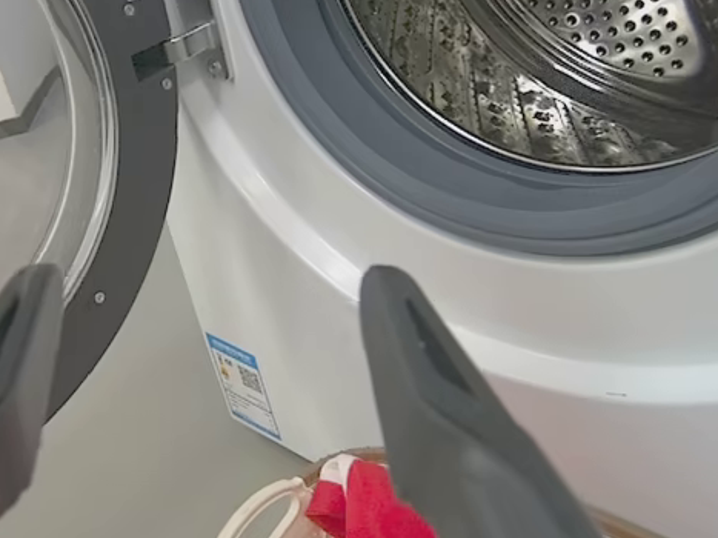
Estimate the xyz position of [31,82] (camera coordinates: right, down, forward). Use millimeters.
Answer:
(-181, -103, 387)

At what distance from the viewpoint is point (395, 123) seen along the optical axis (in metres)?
0.48

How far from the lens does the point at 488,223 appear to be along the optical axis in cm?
43.1

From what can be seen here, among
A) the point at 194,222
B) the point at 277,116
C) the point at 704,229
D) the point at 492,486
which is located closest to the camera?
the point at 492,486

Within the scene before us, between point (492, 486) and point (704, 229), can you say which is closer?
point (492, 486)

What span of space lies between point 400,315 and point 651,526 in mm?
404

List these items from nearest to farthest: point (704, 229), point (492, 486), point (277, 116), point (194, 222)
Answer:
point (492, 486) → point (704, 229) → point (277, 116) → point (194, 222)

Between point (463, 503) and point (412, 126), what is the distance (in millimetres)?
425

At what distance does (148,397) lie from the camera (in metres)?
0.78

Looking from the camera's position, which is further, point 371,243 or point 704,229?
point 371,243

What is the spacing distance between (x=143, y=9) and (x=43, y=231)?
14.8 cm

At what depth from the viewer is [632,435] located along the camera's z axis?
42.4 cm

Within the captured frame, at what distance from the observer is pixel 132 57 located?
435 mm

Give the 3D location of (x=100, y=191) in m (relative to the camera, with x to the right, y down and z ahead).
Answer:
(-0.158, -0.046, 0.446)

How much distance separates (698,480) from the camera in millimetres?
413

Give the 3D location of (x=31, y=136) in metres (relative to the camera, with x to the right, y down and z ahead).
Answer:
(-0.185, -0.074, 0.400)

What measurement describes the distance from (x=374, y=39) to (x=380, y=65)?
0.02 metres

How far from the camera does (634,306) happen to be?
15.92 inches

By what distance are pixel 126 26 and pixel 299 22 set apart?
0.10 m

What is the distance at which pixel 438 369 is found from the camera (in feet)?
0.28

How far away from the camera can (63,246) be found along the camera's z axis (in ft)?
1.43

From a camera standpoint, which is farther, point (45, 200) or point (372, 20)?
point (372, 20)

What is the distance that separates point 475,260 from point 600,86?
0.854ft
